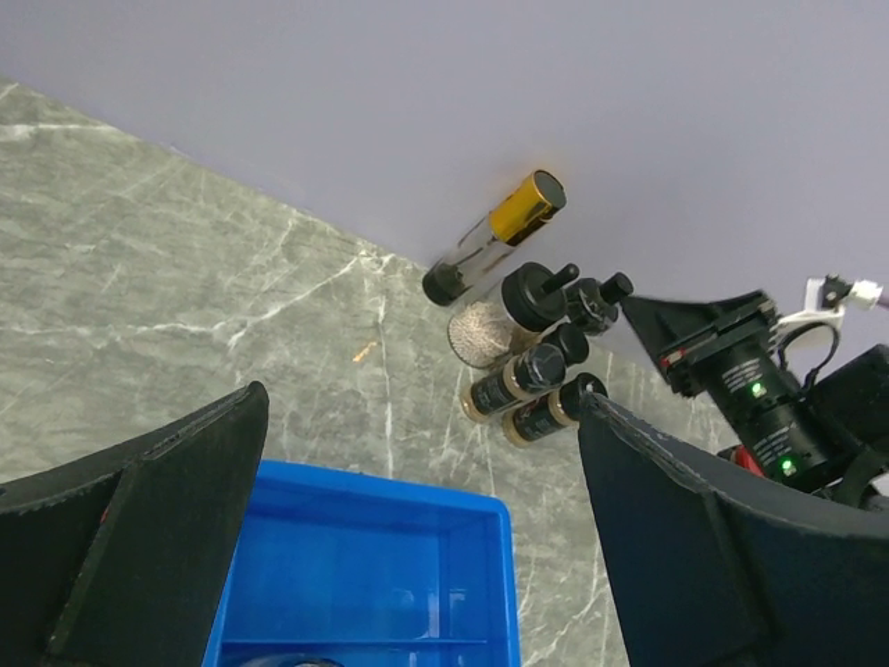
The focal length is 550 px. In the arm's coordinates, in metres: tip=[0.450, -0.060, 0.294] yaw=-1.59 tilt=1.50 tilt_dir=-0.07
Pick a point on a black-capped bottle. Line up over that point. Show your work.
Black-capped bottle: pixel (553, 413)
Spot straight below the gripper: (185, 567)
Error right in the picture ≈ 0.264 m
Error up in the picture ≈ 0.154 m
Picture right, in the arm's axes = (cos(yaw), sin(yaw)) = (cos(-1.59), sin(-1.59)) = (-0.019, -1.000)
Picture up, in the arm's axes = (-sin(yaw), cos(yaw)) = (1.000, -0.019)
Move = error right * picture right + error up * picture up = 0.264 * (-0.019, -1.000) + 0.154 * (1.000, -0.019) = (0.149, -0.267) m
New position = tip + move = (0.450, -0.060) + (0.149, -0.267) = (0.599, -0.327) m
Distance to move = sqrt(0.149^2 + (-0.267)^2) = 0.306 m
Already lined up (within 0.02 m)? 0.306 >= 0.02, so no
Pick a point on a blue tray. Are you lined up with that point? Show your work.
Blue tray: pixel (359, 570)
Spot straight below the gripper: (185, 567)
Error right in the picture ≈ 0.118 m
Error up in the picture ≈ 0.012 m
Picture right, in the arm's axes = (cos(yaw), sin(yaw)) = (cos(-1.59), sin(-1.59)) = (-0.019, -1.000)
Picture up, in the arm's axes = (-sin(yaw), cos(yaw)) = (1.000, -0.019)
Move = error right * picture right + error up * picture up = 0.118 * (-0.019, -1.000) + 0.012 * (1.000, -0.019) = (0.010, -0.118) m
New position = tip + move = (0.450, -0.060) + (0.010, -0.118) = (0.460, -0.178) m
Distance to move = sqrt(0.010^2 + (-0.118)^2) = 0.118 m
Lined up (within 0.02 m)? 0.118 >= 0.02, so no
